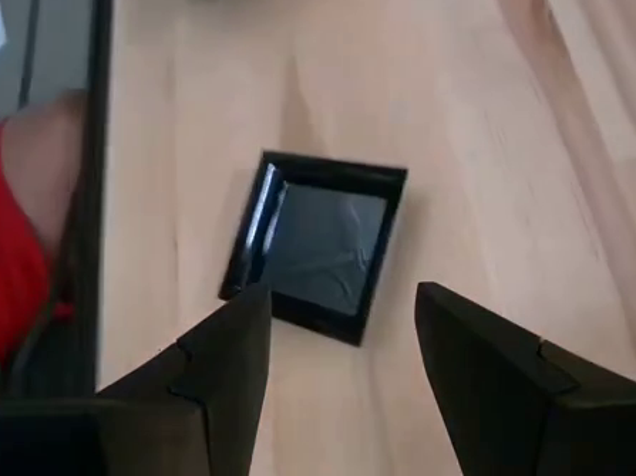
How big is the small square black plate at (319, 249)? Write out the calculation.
True size ≈ 6.3 cm
Opposite edges: (289, 321), (335, 160)
Size in pixels = √((335 - 289)² + (321 - 160)²) = 167 px
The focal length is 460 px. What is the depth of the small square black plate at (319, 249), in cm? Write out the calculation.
Distance = focal length × true size / size in pixels = 460 × 6.3 / 167 = 17.4 cm
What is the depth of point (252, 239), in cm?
18.7
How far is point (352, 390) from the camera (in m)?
0.16
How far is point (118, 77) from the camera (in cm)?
27.9
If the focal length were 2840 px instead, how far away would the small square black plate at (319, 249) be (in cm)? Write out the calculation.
Distance = focal length × true size / size in pixels = 2840 × 6.3 / 167 = 107.1 cm
